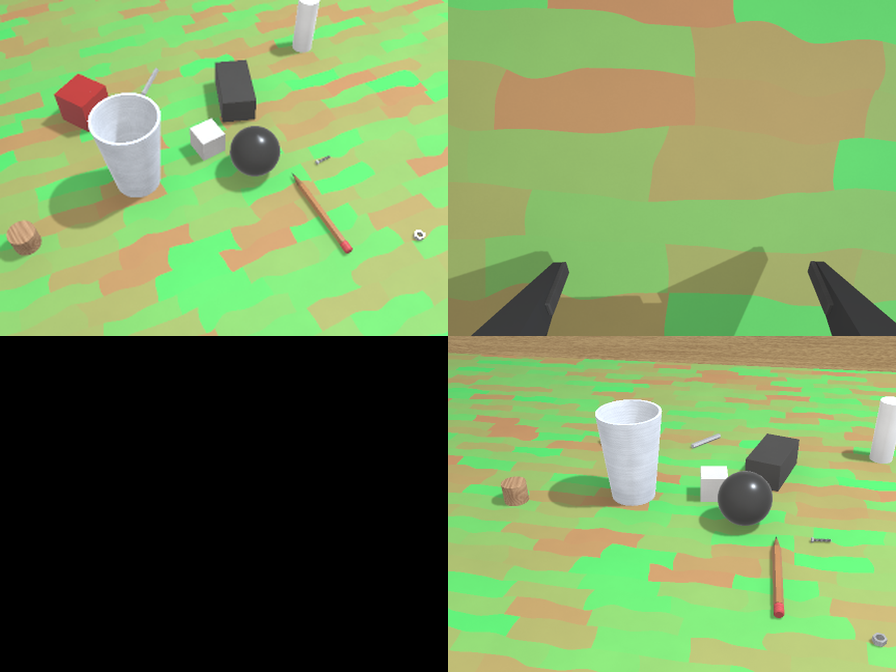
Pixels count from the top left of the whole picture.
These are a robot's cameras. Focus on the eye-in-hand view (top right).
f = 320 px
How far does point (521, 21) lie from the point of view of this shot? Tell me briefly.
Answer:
Somewhere near 5.1 in.
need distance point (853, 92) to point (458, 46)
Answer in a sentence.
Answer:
The distance is about 6.2 in.
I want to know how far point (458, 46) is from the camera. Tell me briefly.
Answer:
Depth: 5.0 in.
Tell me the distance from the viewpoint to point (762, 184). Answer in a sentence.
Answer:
The depth is 5.2 in.
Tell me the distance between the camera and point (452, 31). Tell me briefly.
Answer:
Somewhere near 5.0 in.
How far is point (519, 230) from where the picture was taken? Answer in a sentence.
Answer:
I'd estimate 5.1 in.
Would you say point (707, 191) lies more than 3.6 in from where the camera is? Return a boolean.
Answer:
true
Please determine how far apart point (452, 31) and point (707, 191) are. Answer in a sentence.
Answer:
It comes to 4.6 in.
